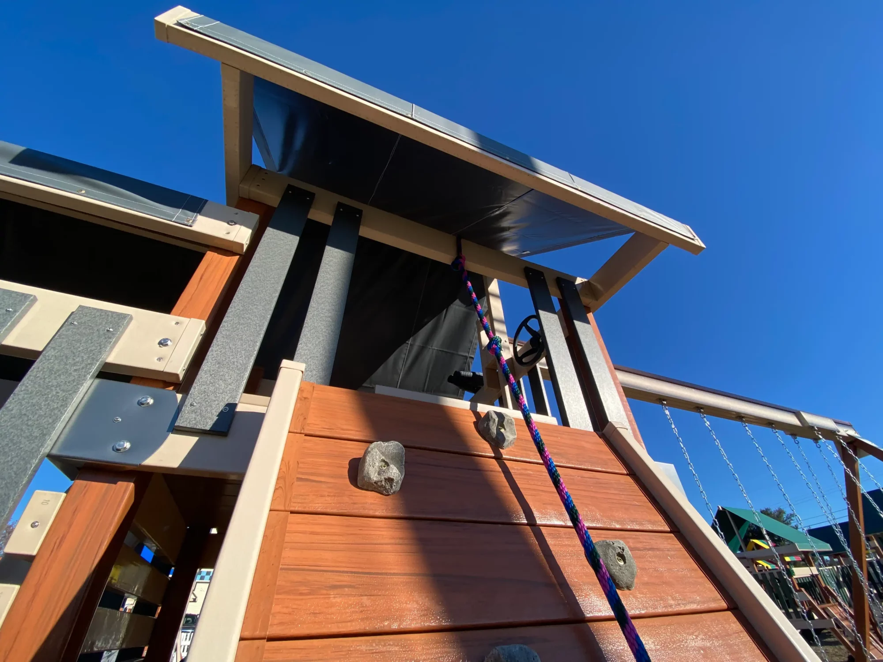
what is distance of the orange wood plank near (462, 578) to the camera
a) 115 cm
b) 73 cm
a)
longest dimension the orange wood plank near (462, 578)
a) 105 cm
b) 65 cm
a)
